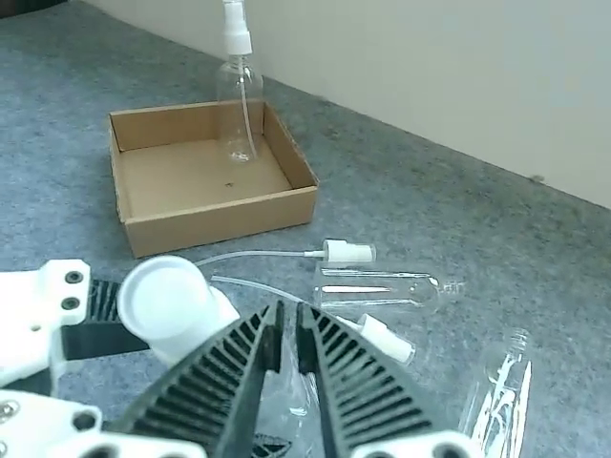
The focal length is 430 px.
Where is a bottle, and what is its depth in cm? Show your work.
Position in the image: (239, 81)
Endpoints: (216, 81), (262, 80)
Span in pixels = √((262 - 216)² + (81 - 80)²) = 46 px
Physical span ≈ 4.1 cm
Depth = focal length · physical span / span in pixels = 430 · 4.1 / 46 = 38.3 cm
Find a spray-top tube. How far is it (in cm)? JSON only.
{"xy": [239, 45], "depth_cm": 35.8}
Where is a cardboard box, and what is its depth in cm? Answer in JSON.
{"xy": [185, 196], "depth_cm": 39.5}
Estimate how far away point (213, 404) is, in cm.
8.7
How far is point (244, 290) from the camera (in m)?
0.332
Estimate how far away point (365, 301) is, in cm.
33.7
